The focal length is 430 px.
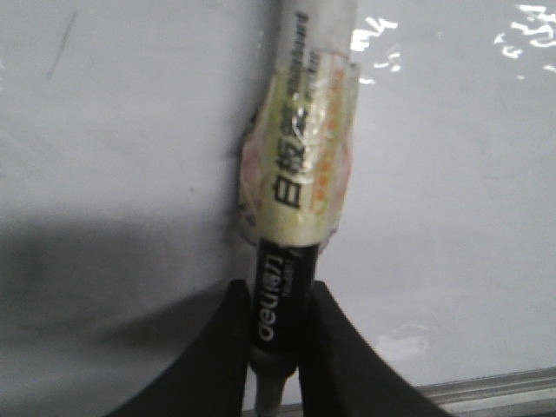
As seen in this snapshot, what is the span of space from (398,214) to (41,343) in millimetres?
116

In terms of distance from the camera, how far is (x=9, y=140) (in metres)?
0.109

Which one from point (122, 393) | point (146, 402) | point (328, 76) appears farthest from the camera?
point (122, 393)

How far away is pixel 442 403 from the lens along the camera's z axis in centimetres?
16.1

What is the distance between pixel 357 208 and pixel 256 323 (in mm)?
49

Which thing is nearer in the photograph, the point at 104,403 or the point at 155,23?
the point at 155,23

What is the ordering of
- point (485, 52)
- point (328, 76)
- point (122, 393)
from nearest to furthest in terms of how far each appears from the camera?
point (328, 76) < point (485, 52) < point (122, 393)

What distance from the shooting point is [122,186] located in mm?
117

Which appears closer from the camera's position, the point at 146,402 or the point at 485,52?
the point at 146,402

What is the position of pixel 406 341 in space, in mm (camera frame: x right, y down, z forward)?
(45, 53, 151)

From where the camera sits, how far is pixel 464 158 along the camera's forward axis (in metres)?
0.128

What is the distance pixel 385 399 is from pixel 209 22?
0.294 ft

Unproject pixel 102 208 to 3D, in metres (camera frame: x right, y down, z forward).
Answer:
(-0.048, 0.005, 0.119)

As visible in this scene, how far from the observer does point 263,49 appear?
0.109 metres

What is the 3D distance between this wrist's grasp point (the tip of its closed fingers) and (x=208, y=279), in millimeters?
27

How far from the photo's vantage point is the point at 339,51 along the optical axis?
86mm

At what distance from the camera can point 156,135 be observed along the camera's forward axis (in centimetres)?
11.3

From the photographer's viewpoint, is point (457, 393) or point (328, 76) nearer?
point (328, 76)

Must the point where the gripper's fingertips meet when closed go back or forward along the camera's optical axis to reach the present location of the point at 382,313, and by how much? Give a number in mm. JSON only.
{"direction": "forward", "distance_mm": 29}

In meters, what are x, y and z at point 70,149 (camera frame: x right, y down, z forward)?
(-0.054, -0.011, 0.112)

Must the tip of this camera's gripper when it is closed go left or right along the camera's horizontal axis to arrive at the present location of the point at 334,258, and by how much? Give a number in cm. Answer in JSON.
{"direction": "right", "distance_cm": 1.8}

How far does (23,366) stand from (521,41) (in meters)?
0.174

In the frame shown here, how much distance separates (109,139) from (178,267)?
42 mm

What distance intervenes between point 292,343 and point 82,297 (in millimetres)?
68

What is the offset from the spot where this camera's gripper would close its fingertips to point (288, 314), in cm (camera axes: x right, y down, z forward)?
(0.3, -0.5, -2.0)

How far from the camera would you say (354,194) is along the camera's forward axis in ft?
0.414

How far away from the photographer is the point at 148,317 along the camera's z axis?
0.133 m
